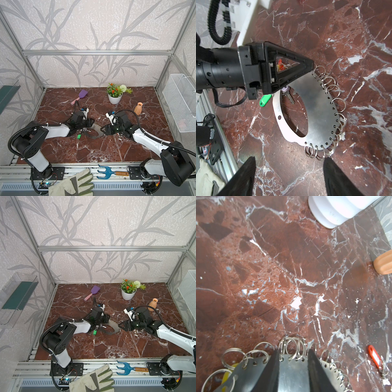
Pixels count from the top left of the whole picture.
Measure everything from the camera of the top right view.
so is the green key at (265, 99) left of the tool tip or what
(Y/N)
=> Y
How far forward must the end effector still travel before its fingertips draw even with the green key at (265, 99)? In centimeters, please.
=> about 20 cm
